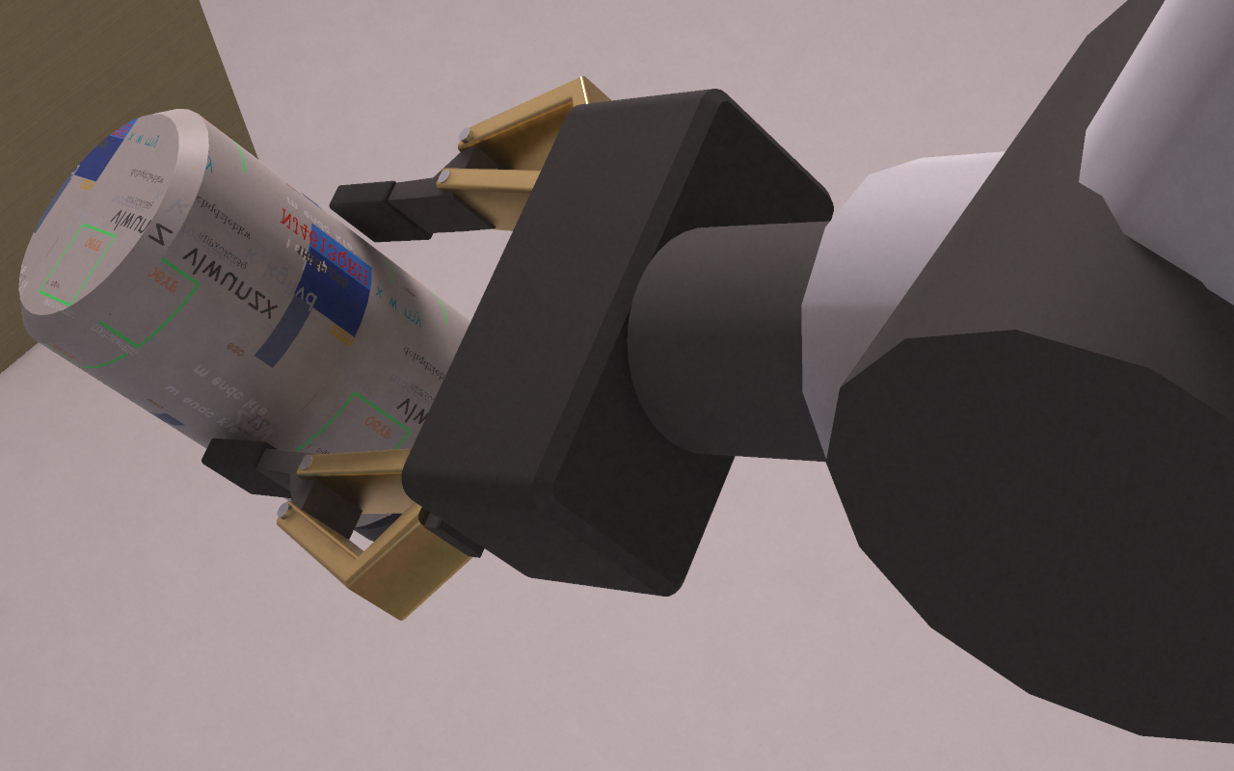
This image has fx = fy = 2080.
camera depth of the spot at pixel (763, 465) ... 229.2 cm
farther-by the jar seen at (232, 300) vs the spot at pixel (637, 454) ... 9.8 cm
the spot at pixel (835, 196) depth estimate ... 259.1 cm
the spot at pixel (430, 310) depth estimate ... 65.7 cm
distance camera to the spot at pixel (835, 560) ... 218.1 cm
